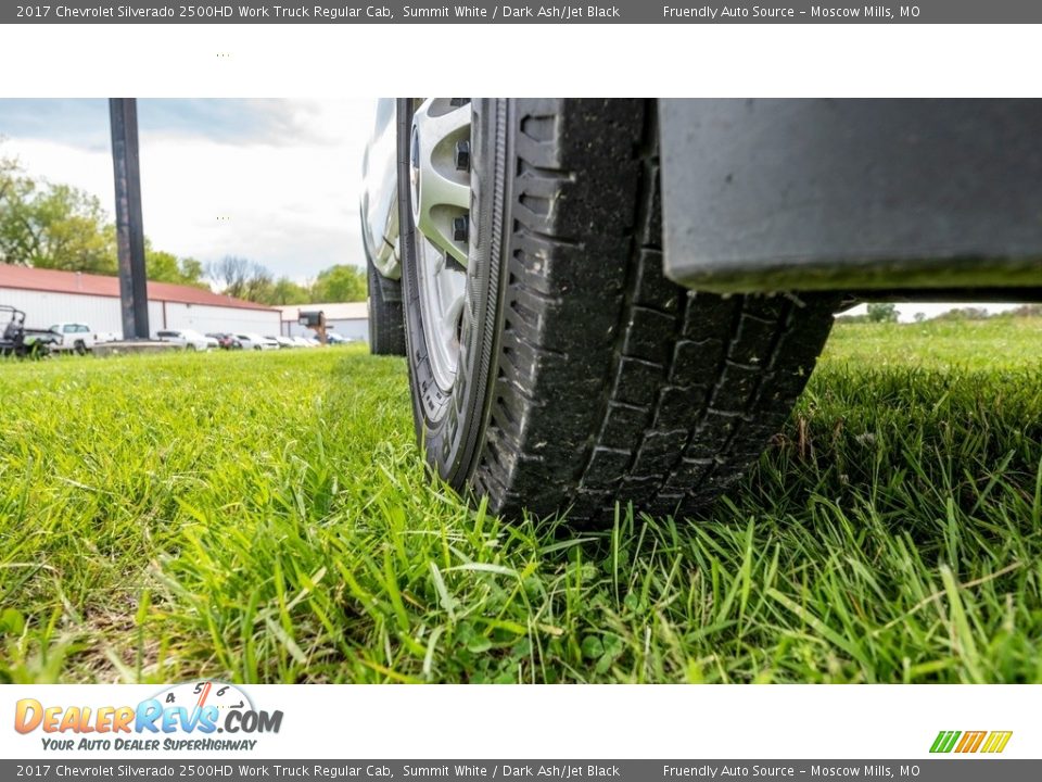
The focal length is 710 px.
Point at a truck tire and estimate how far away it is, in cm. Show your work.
Pixel: (584, 324)
Opposite edges: (428, 102), (704, 506)
Apparent size = √((704 − 428)² + (506 − 102)²) = 489 px
Physical size ≈ 48.6 cm
Depth = focal length × physical size / apparent size = 710 × 48.6 / 489 = 70.6 cm
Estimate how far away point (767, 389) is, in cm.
73.1
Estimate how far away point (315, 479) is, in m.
1.00
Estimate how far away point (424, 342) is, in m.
1.28
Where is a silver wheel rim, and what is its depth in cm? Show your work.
Pixel: (442, 224)
Opposite edges: (440, 98), (442, 389)
Apparent size = √((442 − 440)² + (389 − 98)²) = 291 px
Physical size ≈ 45.4 cm
Depth = focal length × physical size / apparent size = 710 × 45.4 / 291 = 110.8 cm
